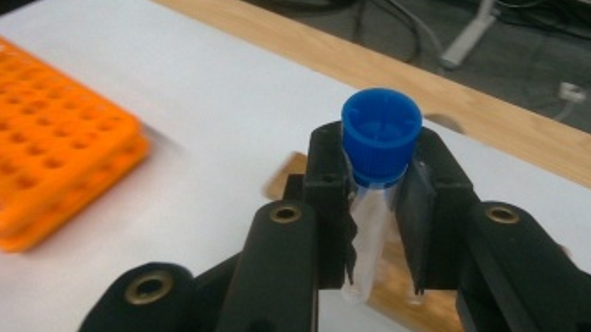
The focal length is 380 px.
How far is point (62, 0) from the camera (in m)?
0.526
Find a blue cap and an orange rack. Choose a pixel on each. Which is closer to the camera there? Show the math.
Blue cap: at (382, 116), depth ≈ 8.2 cm
Orange rack: at (53, 143), depth ≈ 29.2 cm
Depths: 8.2 < 29.2
Answer: blue cap
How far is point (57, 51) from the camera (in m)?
0.448
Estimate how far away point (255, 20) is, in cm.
54.0
